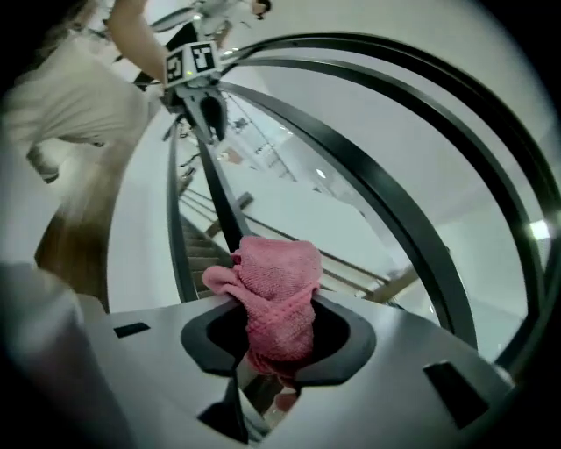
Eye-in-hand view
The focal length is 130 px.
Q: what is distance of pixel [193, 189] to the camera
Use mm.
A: 3289 mm
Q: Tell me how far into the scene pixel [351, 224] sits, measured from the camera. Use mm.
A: 1509 mm
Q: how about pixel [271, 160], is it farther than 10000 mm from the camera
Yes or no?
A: no
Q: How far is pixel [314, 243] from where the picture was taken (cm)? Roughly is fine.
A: 163 cm
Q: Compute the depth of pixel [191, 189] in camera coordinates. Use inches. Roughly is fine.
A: 131 in
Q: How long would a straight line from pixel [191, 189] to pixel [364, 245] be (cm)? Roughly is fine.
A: 416 cm
